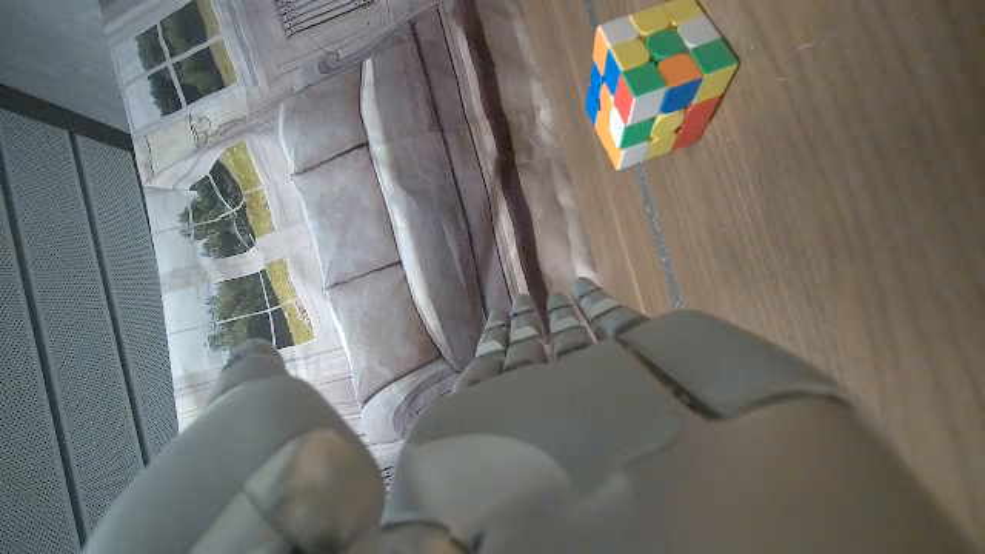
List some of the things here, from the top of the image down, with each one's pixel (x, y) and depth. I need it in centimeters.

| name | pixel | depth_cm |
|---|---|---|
| colorful puzzle cube | [661, 74] | 17.8 |
| printed fabric backdrop | [351, 188] | 56.7 |

